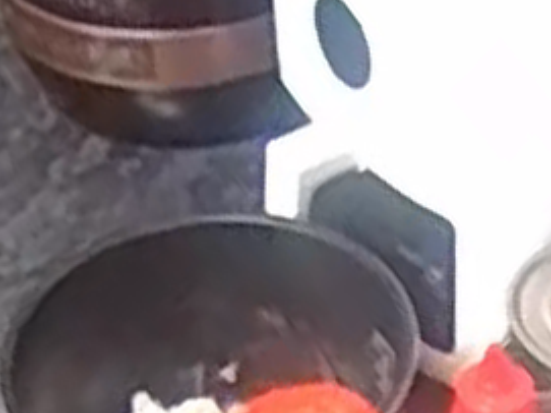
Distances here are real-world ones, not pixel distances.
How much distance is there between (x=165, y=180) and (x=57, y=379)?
311 millimetres

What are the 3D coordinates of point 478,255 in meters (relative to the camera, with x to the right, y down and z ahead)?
(0.129, 0.031, 1.016)

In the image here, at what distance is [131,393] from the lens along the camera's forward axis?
1.075m

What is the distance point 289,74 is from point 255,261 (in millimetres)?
126

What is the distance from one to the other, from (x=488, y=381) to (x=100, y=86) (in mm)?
631

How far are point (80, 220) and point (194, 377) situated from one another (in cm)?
28.8

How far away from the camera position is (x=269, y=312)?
1091 millimetres

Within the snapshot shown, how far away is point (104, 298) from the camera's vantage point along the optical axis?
3.445 feet

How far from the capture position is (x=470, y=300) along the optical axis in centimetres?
101.9

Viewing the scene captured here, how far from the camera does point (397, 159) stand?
3.527 ft

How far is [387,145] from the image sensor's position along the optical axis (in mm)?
1071

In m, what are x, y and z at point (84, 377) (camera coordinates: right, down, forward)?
(-0.124, 0.112, 1.065)

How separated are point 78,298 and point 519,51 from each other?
1.081 feet

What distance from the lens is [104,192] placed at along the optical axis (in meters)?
1.348

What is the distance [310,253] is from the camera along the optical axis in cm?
108.2

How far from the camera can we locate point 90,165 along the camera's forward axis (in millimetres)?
1375

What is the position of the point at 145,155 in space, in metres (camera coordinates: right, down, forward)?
(-0.109, -0.042, 1.375)
